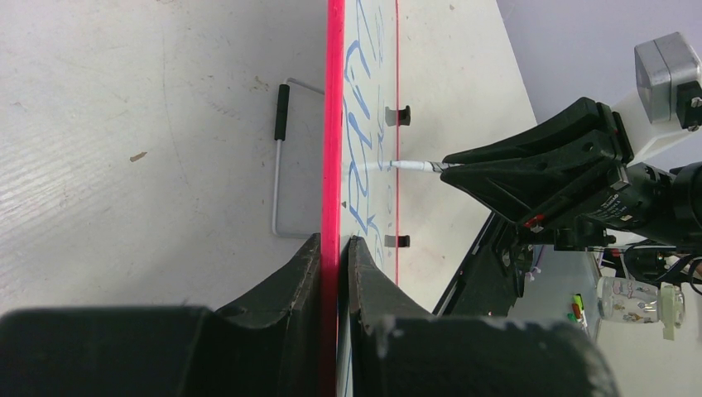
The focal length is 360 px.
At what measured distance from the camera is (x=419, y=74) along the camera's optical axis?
0.498 meters

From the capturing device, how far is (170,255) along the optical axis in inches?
10.52

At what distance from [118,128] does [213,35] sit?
0.114 m

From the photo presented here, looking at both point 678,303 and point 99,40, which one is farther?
point 678,303

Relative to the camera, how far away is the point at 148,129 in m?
0.263

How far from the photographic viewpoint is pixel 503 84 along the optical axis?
68.1cm

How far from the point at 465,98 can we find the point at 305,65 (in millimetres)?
316

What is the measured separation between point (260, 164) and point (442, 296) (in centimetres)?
32.0

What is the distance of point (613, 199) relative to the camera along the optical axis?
265mm

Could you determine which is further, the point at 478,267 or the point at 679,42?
the point at 478,267

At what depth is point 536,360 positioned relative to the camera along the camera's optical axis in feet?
0.101

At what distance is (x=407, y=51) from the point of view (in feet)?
1.587

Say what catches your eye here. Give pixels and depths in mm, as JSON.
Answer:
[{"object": "black grip", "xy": [282, 113], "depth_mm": 339}]

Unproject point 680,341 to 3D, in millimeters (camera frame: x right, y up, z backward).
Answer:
(896, -375, -958)

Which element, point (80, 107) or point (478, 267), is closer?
point (80, 107)

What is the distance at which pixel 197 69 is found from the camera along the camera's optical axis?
0.291 metres

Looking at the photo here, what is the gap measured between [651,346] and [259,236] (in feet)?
3.957

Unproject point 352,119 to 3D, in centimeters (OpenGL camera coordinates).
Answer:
(0.1, 3.3, -14.0)
